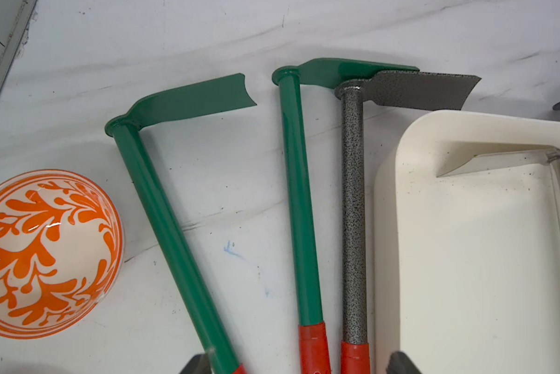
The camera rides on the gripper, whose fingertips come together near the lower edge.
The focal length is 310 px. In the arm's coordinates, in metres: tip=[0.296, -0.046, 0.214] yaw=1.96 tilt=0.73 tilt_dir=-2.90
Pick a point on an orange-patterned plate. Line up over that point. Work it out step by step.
Orange-patterned plate: pixel (38, 254)
Spot straight below the gripper: (255, 305)
Gap right in the image ≈ -0.183 m
Gap up in the image ≈ 0.041 m
Image right, in the arm's axes = (cos(yaw), sin(yaw)) = (cos(1.96), sin(1.96)) = (-0.379, 0.925)
Image up, in the arm's axes = (-sin(yaw), cos(yaw)) = (-0.925, -0.379)
Move = gap right × image right + gap up × image up = -0.183 × (-0.379, 0.925) + 0.041 × (-0.925, -0.379) = (0.031, -0.185) m
Target = tip + move = (0.296, -0.046) + (0.031, -0.185) = (0.327, -0.231) m
Distance to move = √(0.031² + (-0.185)²) = 0.188 m
Already lined up (within 0.02 m)? 0.188 ≥ 0.02, so no
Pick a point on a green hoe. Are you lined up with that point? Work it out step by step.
Green hoe: pixel (300, 208)
Spot straight below the gripper: (255, 305)
Gap right in the image ≈ 0.038 m
Gap up in the image ≈ 0.080 m
Image right, in the arm's axes = (cos(yaw), sin(yaw)) = (cos(1.96), sin(1.96)) = (-0.379, 0.925)
Image up, in the arm's axes = (-sin(yaw), cos(yaw)) = (-0.925, -0.379)
Move = gap right × image right + gap up × image up = 0.038 × (-0.379, 0.925) + 0.080 × (-0.925, -0.379) = (-0.088, 0.005) m
Target = tip + move = (0.296, -0.046) + (-0.088, 0.005) = (0.208, -0.041) m
Distance to move = √((-0.088)² + 0.005²) = 0.088 m
Lined up (within 0.02 m)? 0.088 ≥ 0.02, so no
